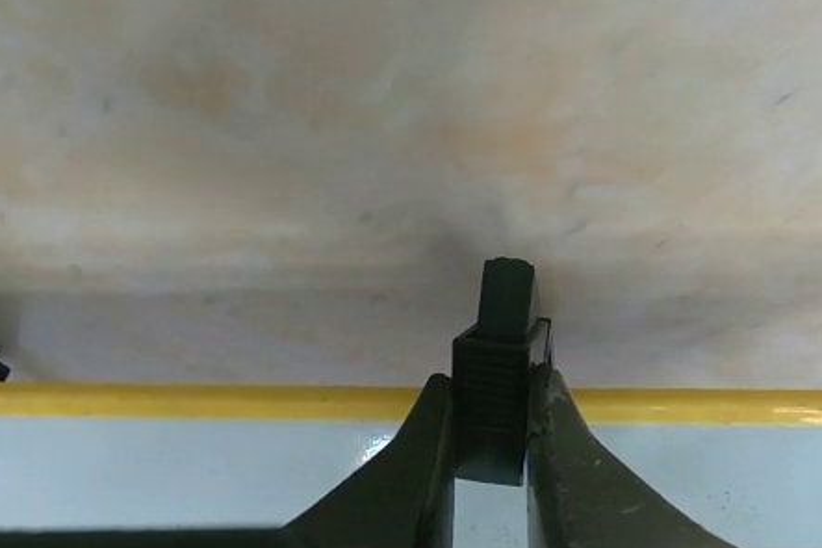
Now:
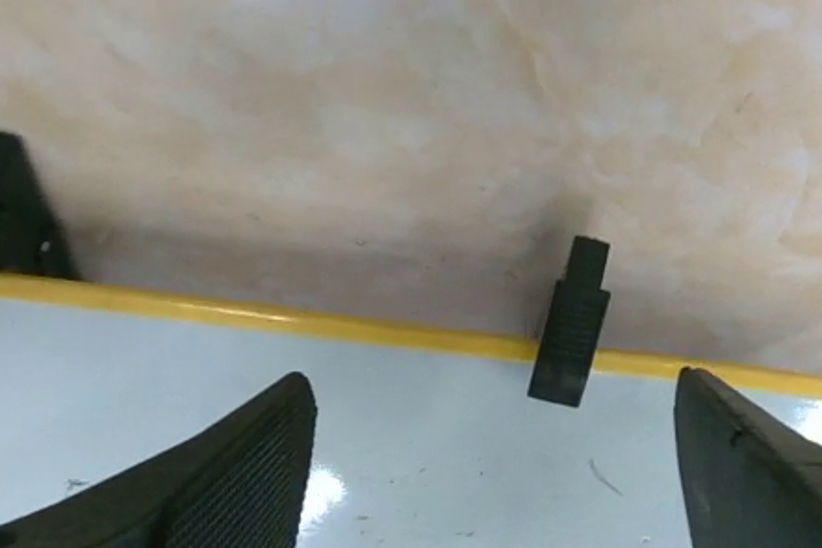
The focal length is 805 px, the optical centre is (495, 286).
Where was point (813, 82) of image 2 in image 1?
out of view
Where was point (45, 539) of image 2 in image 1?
on the gripper
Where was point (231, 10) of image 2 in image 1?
out of view
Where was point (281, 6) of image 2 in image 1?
out of view
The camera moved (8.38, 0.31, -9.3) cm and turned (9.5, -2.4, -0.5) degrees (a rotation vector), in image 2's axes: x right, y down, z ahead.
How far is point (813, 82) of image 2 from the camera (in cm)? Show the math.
In image 1: out of view, so can't triangulate
Estimated depth ≈ 16.8 cm
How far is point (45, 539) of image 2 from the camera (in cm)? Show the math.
In image 1: it moves with the camera, so can't triangulate
Estimated depth ≈ 7.0 cm
